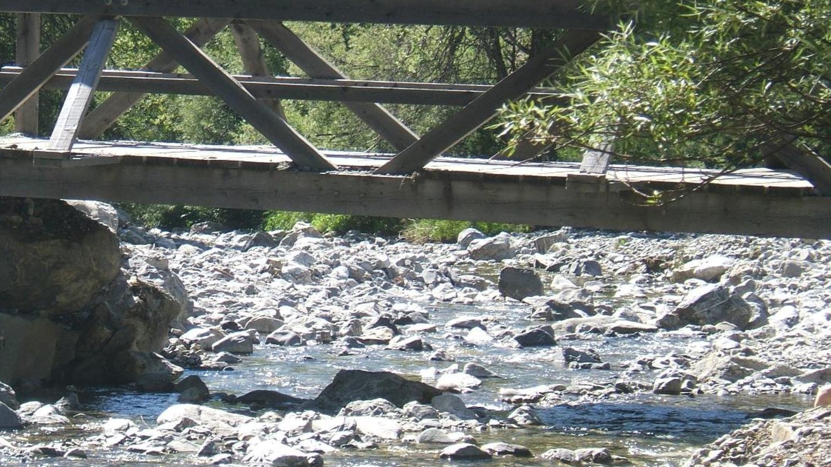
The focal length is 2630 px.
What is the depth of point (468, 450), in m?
17.062
